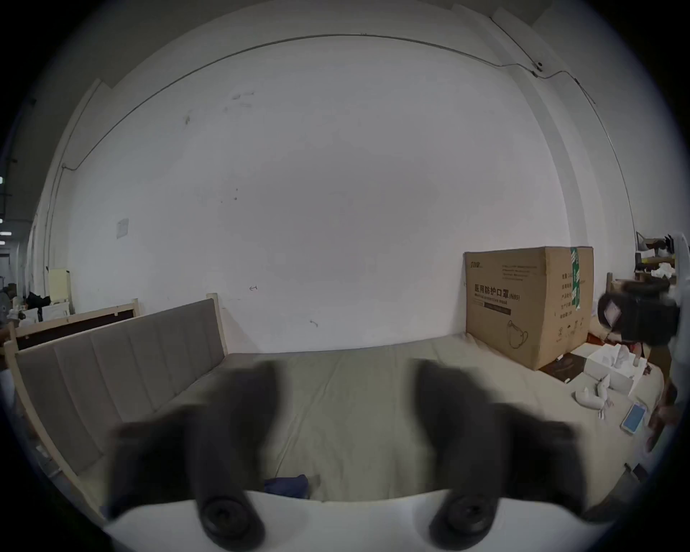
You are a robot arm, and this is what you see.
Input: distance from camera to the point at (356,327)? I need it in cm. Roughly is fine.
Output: Roughly 112 cm.
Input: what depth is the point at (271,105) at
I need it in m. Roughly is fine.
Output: Roughly 1.03 m from the viewpoint.
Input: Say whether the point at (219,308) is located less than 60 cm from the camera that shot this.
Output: No.
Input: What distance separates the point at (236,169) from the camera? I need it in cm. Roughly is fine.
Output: The point at (236,169) sits about 106 cm away.
